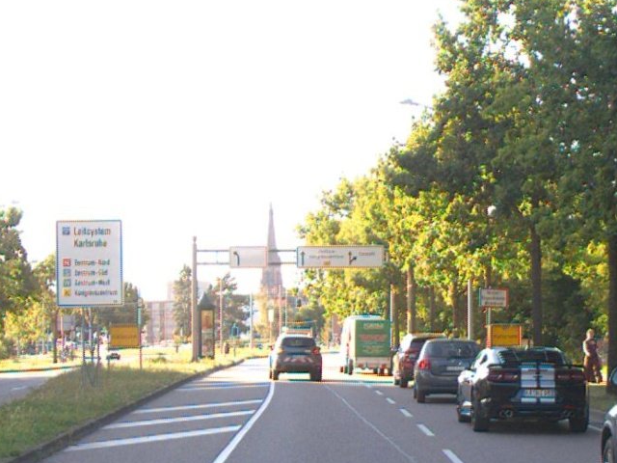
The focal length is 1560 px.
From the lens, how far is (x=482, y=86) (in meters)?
43.1

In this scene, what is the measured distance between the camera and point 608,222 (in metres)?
33.3

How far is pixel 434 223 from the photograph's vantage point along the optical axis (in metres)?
58.0

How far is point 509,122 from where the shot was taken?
142 feet

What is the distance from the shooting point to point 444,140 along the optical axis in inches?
2127

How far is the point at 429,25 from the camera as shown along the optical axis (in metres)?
45.2

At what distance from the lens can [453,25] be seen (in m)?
45.7

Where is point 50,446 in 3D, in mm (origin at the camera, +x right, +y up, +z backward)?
(-3253, -2584, -19676)

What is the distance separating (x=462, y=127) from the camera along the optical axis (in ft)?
146

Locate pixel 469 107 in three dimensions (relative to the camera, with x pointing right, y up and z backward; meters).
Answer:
(4.63, 3.37, -44.78)

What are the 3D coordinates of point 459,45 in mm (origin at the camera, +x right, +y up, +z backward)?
(4365, 5080, -45058)

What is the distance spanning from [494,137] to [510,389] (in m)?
19.9

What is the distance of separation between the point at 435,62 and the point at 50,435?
27.8 m

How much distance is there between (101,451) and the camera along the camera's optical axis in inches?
783
